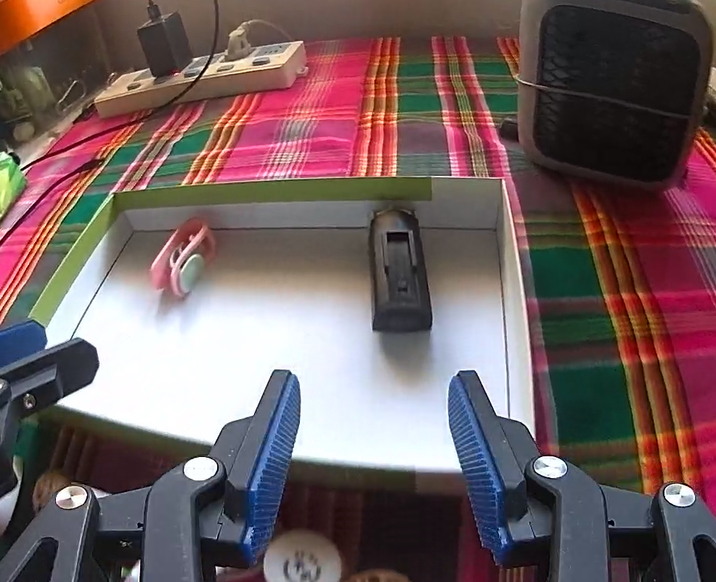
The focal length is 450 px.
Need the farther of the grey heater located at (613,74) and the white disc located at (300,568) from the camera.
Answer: The grey heater is further away.
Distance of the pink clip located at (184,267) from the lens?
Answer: The depth is 22.8cm.
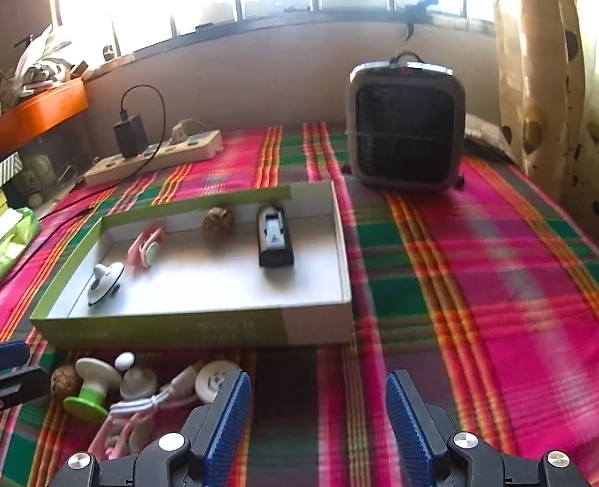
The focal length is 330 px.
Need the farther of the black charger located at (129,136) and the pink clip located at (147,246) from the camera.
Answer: The black charger is further away.
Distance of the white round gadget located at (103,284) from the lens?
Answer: The depth is 23.6cm.
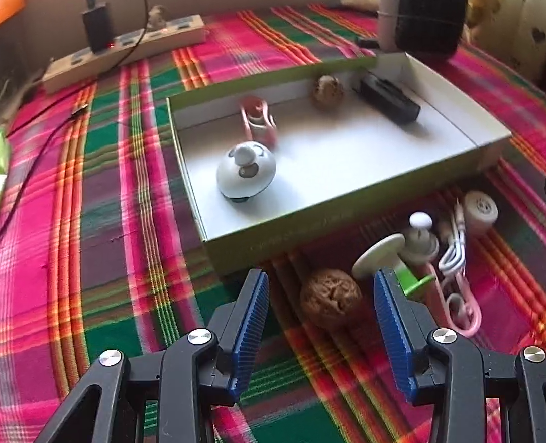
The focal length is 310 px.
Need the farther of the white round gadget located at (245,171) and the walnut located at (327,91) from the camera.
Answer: The walnut is further away.
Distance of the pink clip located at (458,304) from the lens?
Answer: The depth is 13.8cm.
